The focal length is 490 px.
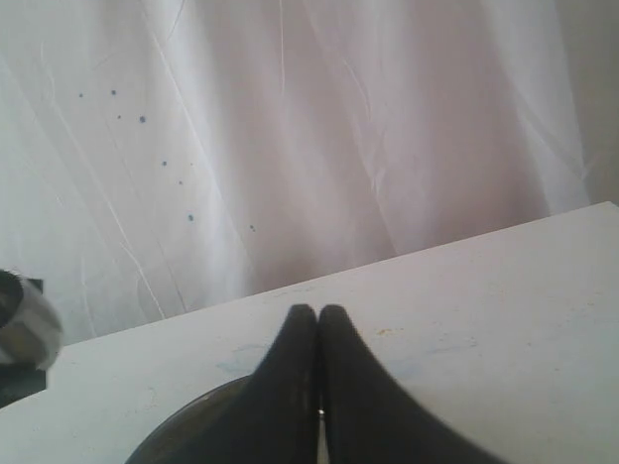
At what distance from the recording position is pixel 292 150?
797mm

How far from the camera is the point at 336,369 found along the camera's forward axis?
3.43 inches

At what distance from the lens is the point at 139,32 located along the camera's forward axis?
0.775m

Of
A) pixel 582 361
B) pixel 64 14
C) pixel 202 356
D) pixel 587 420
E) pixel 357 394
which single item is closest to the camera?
pixel 357 394

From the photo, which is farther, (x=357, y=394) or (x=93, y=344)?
(x=93, y=344)

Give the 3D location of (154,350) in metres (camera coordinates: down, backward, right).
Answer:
(0.178, -0.749, -0.234)

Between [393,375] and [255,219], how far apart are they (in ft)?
1.435

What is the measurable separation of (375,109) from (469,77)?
142 mm

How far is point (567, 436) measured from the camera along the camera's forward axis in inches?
14.13

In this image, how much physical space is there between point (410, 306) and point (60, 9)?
0.717m

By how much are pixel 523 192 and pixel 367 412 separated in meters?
0.758

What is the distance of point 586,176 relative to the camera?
73.1 cm

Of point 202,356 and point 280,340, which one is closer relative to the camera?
point 280,340

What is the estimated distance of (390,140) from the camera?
763mm

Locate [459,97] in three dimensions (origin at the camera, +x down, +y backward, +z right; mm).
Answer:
(-200, -723, 223)

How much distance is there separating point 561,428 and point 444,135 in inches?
18.85

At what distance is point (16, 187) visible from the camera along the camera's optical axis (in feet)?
2.974

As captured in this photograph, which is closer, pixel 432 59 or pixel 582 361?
pixel 582 361

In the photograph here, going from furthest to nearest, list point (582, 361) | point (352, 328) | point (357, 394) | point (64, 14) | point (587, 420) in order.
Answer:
point (64, 14), point (582, 361), point (587, 420), point (352, 328), point (357, 394)

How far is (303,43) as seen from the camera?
0.734m

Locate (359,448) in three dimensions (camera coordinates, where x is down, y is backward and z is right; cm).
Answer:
(2.8, -6.4, 0.6)

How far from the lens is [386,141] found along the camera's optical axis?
0.764 meters

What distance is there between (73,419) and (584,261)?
2.122 ft
